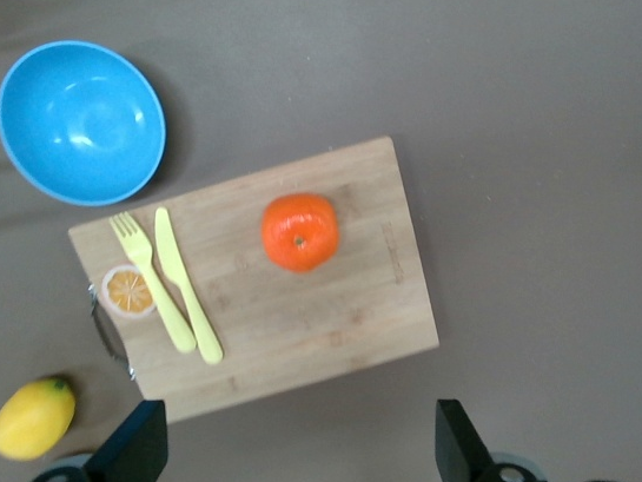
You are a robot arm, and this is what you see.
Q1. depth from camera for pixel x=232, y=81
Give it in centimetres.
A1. 43.0 centimetres or so.

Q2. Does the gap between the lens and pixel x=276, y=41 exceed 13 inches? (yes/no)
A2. Yes.

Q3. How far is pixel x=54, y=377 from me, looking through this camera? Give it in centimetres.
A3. About 50.0 centimetres from the camera.

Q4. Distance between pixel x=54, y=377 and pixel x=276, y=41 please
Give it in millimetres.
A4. Looks like 423 millimetres.

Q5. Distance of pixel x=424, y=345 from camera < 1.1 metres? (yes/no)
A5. Yes.

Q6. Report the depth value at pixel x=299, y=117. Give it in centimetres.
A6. Its depth is about 44.3 centimetres.

